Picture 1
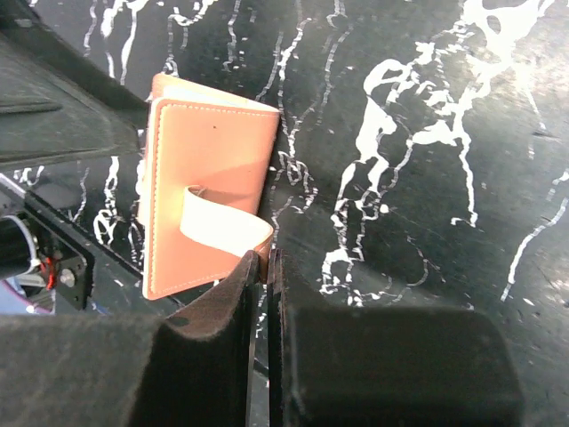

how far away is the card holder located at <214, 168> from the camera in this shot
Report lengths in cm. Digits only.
17.9
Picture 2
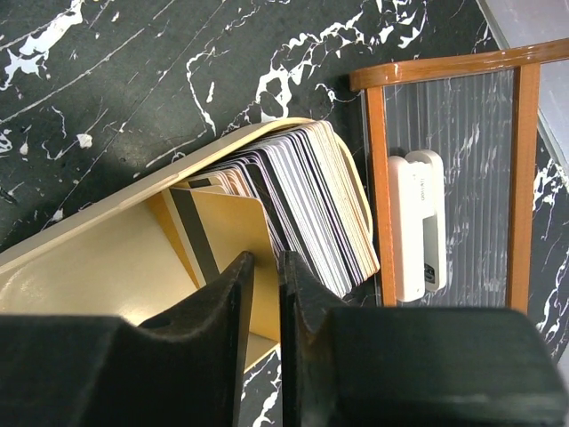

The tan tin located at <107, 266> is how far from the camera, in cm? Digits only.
17.1
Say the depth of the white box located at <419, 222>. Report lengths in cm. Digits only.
23.3
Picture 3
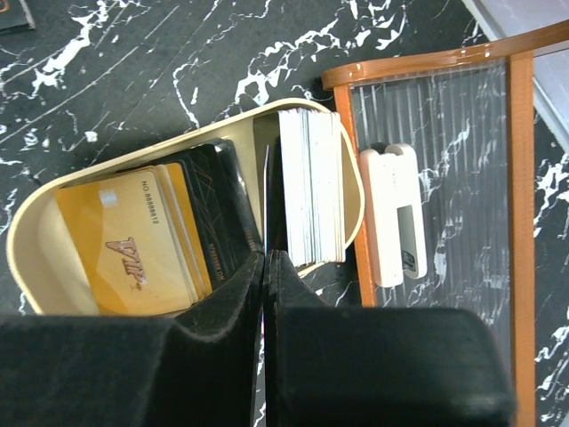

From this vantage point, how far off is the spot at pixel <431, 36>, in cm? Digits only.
27.3
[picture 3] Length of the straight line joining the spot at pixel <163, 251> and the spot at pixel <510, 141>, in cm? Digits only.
29.4
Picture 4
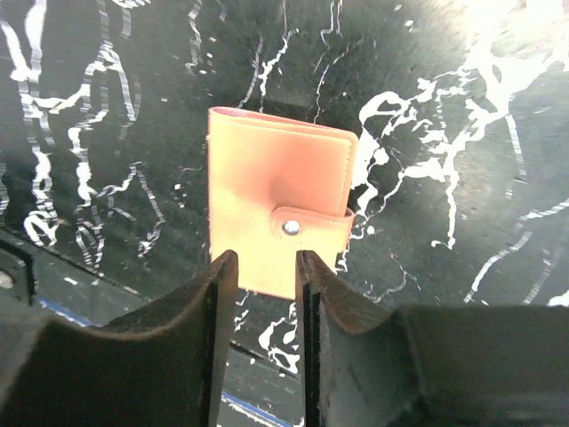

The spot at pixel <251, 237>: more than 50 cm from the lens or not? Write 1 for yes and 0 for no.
0
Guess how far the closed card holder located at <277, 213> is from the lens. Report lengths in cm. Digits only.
18.2
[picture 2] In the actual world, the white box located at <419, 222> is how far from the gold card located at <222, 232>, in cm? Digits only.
14.7
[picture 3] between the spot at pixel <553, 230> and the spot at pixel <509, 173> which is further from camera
spot at pixel <553, 230>
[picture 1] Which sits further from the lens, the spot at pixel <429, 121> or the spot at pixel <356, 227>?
spot at pixel <356, 227>
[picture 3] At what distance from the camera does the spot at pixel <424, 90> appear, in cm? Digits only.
27.6
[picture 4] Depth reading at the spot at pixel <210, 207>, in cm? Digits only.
19.9
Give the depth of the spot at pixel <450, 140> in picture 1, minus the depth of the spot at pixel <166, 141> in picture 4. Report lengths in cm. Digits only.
-3.9
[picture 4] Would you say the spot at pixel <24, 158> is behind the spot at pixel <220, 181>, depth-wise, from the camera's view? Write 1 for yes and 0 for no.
1
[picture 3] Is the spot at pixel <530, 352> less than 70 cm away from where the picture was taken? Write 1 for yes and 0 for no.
1
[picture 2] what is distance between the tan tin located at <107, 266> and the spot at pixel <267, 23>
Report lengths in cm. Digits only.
15.3
